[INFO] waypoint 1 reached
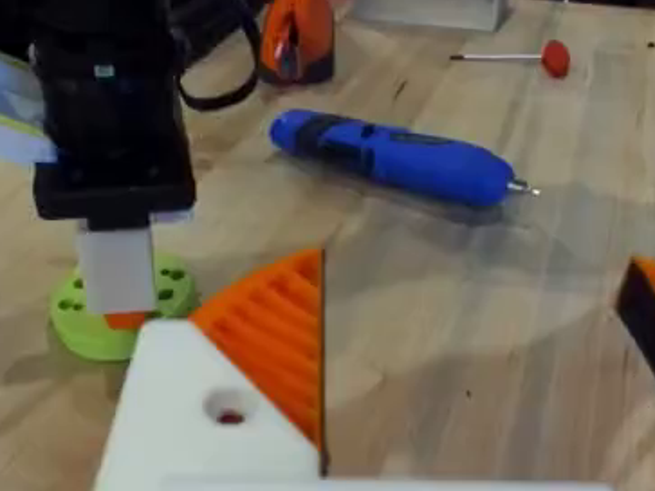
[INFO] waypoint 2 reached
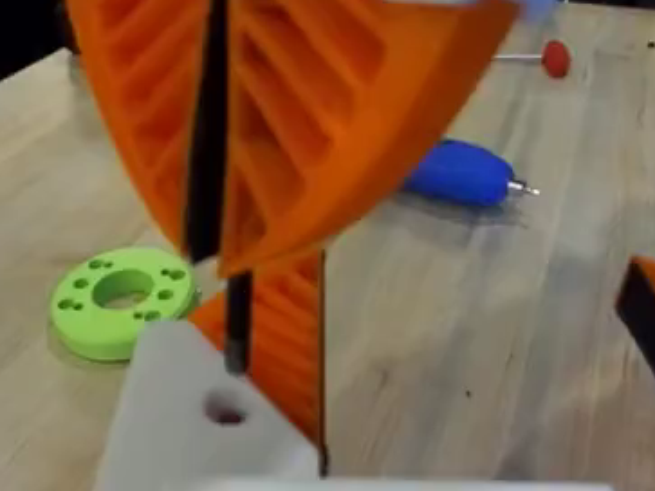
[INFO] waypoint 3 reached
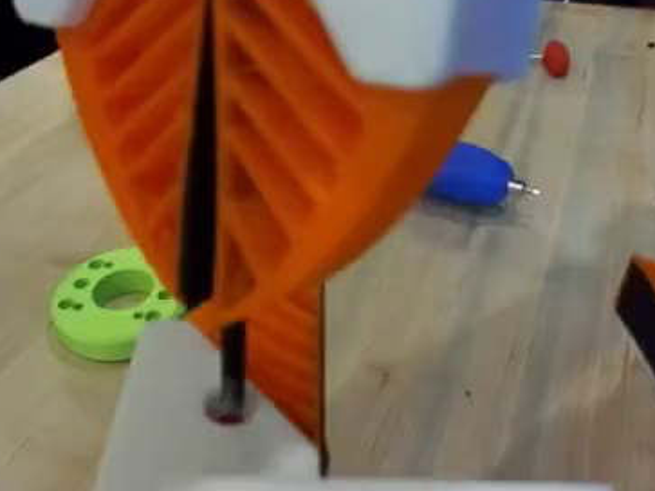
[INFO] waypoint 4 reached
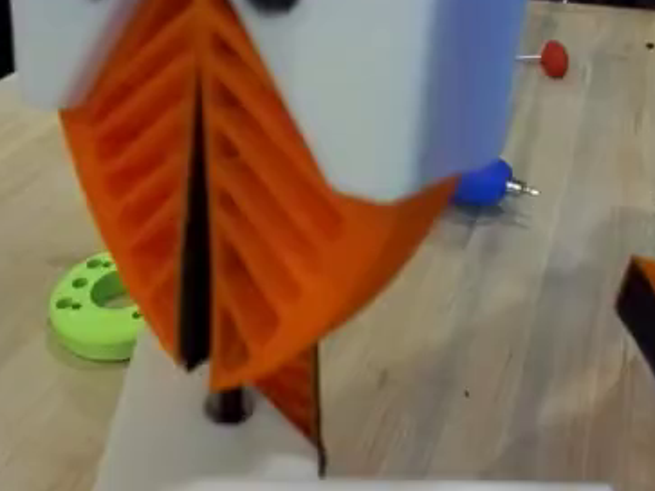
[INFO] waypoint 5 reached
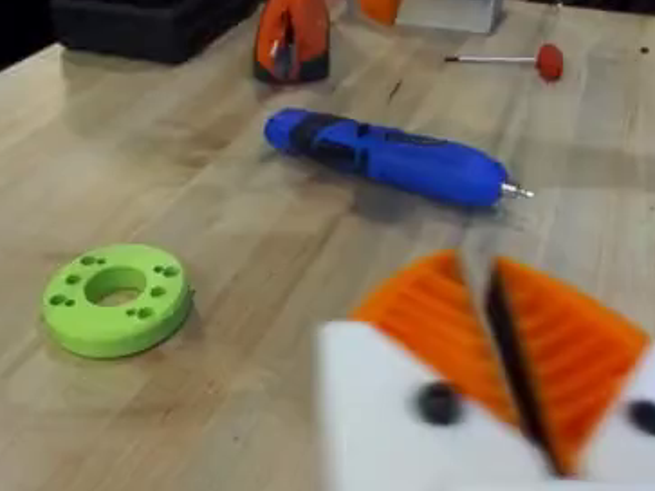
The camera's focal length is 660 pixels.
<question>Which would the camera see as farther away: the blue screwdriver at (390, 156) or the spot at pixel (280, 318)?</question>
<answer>the blue screwdriver at (390, 156)</answer>
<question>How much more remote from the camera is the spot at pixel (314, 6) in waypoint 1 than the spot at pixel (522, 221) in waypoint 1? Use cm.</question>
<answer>~18.4 centimetres</answer>
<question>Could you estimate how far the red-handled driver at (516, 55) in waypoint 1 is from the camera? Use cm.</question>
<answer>~73.8 centimetres</answer>
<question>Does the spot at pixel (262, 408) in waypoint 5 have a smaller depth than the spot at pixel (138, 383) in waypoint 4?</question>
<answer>nope</answer>
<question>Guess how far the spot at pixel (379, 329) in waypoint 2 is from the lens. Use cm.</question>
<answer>~40.4 centimetres</answer>
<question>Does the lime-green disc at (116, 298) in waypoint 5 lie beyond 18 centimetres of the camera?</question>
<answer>yep</answer>
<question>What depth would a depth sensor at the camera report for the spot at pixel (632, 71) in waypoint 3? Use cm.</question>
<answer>~70.5 centimetres</answer>
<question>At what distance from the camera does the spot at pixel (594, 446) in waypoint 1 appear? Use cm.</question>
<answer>~33.5 centimetres</answer>
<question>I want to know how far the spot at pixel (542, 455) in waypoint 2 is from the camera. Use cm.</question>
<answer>~33.2 centimetres</answer>
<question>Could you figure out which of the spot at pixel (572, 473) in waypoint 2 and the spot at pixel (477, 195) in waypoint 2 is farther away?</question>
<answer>the spot at pixel (477, 195) in waypoint 2</answer>
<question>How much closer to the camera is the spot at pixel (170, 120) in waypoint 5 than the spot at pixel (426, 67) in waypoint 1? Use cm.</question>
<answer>9.6 centimetres</answer>
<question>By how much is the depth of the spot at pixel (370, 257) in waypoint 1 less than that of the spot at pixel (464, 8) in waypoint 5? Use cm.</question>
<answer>32.8 centimetres</answer>
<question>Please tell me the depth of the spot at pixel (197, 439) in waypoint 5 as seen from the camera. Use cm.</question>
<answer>~33.9 centimetres</answer>
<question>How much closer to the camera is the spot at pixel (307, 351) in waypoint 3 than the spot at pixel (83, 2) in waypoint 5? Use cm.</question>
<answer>53.4 centimetres</answer>
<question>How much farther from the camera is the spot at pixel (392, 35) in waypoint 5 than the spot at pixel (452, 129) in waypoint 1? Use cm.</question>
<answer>19.3 centimetres</answer>
